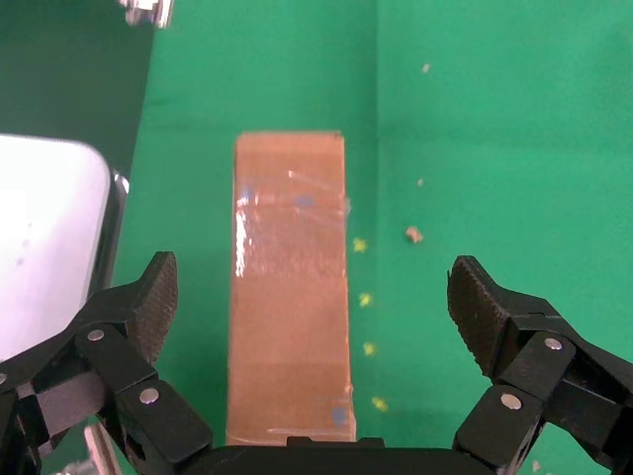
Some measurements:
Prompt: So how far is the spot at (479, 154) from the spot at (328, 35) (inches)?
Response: approx. 9.0 in

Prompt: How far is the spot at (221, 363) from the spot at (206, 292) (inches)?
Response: approx. 2.9 in

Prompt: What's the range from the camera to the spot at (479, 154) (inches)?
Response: approx. 19.3 in

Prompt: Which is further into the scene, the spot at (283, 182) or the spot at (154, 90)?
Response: the spot at (154, 90)

